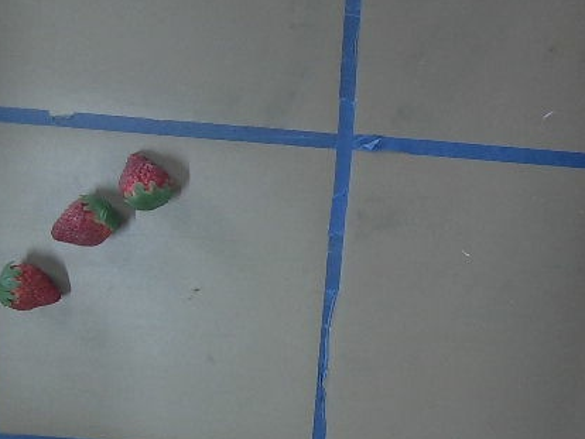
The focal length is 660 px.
The distance between the lens and pixel (x=503, y=91) is forty-one centimetres.
In the real scene, pixel (x=558, y=123) and pixel (x=181, y=417) are separated by thirty-three centimetres, point to point.
The camera is separated from pixel (x=399, y=434) by forty-six centimetres.
The estimated depth of pixel (x=413, y=379) from the camera is forty-five centimetres.
Between pixel (x=558, y=123) and pixel (x=181, y=417), the lens is nearest to pixel (x=558, y=123).
